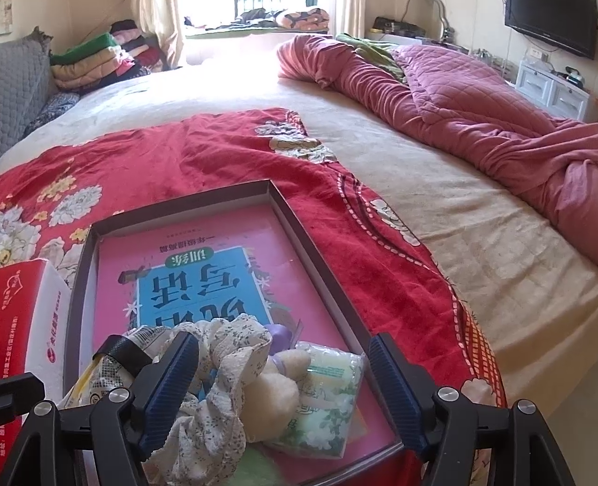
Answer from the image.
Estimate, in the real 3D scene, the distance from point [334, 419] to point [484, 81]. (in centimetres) About 86.5 cm.
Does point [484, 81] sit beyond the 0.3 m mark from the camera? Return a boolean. True
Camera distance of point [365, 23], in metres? 2.396 m from the camera.
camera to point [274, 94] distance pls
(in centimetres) 79.8 cm or so.
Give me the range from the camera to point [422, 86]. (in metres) The camera is 0.621 m from point [422, 86].
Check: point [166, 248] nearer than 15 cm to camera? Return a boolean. False
